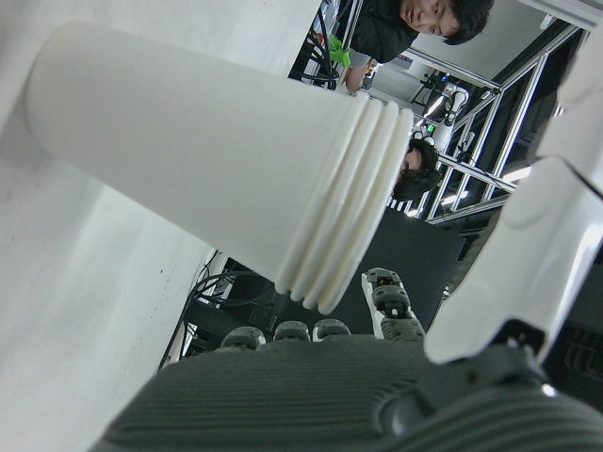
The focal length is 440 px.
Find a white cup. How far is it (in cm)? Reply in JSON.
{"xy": [250, 157], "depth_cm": 13.4}
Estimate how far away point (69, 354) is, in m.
0.267
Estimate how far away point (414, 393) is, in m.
0.080
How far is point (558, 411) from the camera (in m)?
0.064
